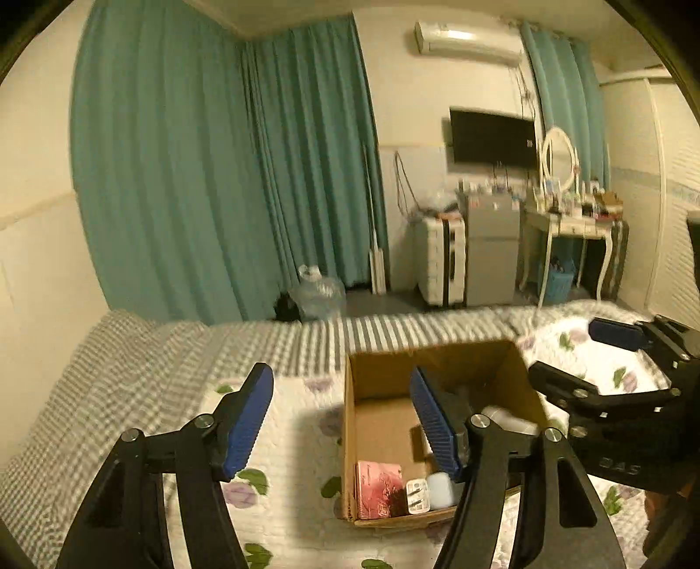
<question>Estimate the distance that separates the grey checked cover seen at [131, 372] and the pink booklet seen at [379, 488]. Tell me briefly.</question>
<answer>That's roughly 511 mm.</answer>
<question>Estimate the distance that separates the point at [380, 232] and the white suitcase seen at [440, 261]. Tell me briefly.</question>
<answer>That's roughly 587 mm.</answer>
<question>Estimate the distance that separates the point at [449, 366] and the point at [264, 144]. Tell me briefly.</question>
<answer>That's roughly 2066 mm.</answer>
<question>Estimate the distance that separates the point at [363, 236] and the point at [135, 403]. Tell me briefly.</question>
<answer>That's roughly 1941 mm.</answer>
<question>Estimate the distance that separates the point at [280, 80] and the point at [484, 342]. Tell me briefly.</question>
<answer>That's roughly 2248 mm.</answer>
